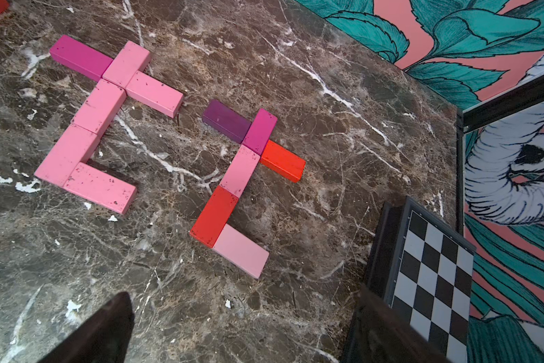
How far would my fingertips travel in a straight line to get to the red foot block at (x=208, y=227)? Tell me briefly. 167 millimeters away.
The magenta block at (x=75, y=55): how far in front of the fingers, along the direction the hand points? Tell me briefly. About 232 millimeters.
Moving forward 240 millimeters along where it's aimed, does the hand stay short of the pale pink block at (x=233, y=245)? No
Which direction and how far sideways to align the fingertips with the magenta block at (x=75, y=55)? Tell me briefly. Just about 198 millimeters left.
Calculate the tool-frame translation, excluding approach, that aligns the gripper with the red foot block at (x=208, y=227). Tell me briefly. Shift 40 millimeters left and 80 millimeters down.
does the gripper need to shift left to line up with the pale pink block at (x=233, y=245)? Yes
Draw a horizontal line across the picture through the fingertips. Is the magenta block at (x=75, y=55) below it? No.
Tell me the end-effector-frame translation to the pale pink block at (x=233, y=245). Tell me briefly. It's 13 millimeters left, 98 millimeters down and 134 millimeters forward.
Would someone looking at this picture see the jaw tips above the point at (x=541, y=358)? Yes.
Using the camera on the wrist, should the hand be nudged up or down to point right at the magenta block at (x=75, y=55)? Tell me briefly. Up, in the camera frame.
